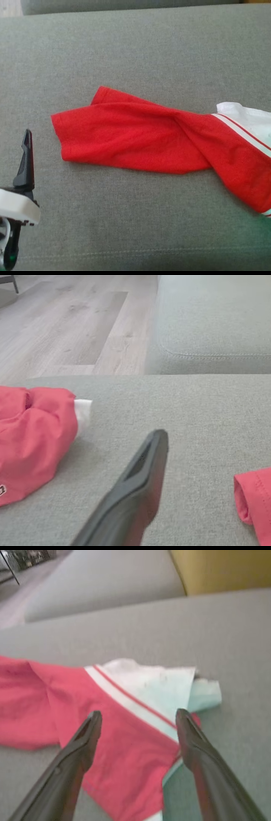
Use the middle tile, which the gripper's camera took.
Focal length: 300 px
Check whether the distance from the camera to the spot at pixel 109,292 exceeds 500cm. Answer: No.
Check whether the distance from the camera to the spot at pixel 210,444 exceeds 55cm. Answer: No.
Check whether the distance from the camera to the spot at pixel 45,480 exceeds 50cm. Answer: No.
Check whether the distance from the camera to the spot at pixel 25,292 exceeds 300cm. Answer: No.
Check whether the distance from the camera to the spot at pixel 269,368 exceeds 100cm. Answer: No.
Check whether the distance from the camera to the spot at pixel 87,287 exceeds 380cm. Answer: No.
